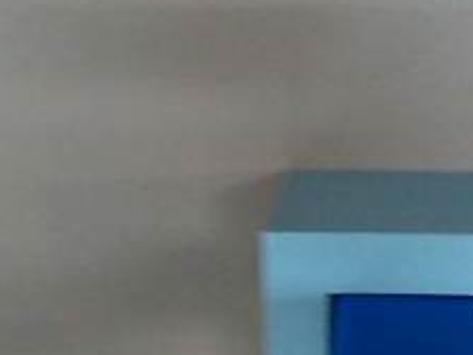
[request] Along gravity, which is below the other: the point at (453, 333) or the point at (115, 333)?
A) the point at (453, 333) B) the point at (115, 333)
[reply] B) the point at (115, 333)
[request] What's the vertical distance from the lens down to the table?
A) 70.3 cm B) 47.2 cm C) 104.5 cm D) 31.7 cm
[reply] D) 31.7 cm
